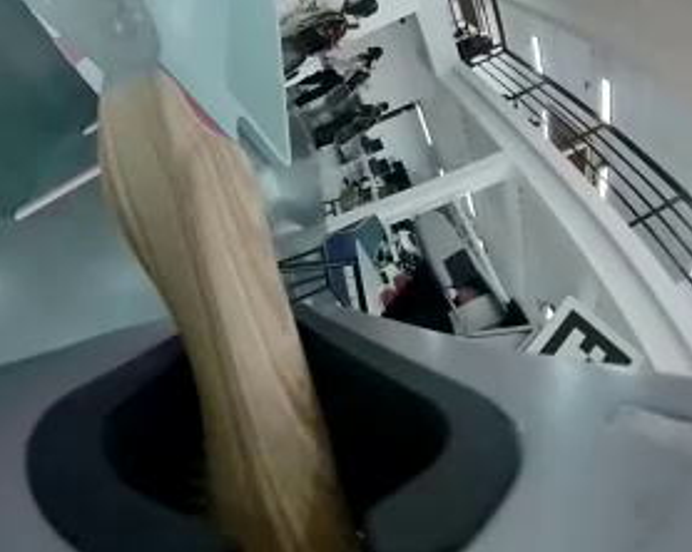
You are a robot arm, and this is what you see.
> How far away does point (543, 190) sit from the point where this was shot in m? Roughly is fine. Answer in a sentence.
The camera is separated from point (543, 190) by 4.0 m.
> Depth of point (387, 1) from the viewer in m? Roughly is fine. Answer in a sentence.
From the lens, point (387, 1) is about 3.4 m away.
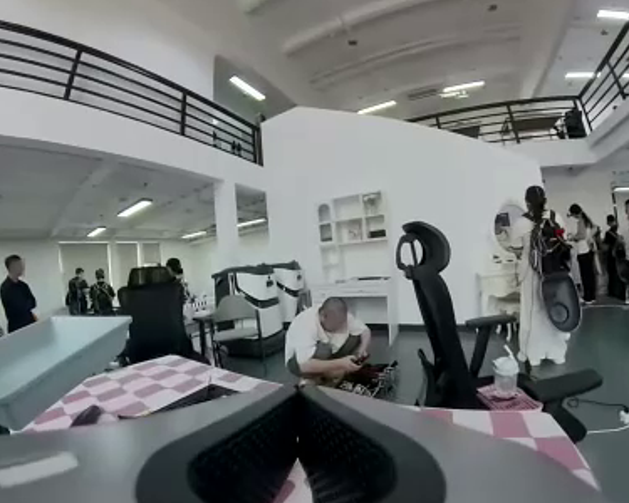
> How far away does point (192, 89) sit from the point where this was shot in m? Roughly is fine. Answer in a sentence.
The camera is separated from point (192, 89) by 3.5 m.
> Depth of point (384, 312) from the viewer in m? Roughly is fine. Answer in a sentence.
From the lens, point (384, 312) is about 3.4 m away.
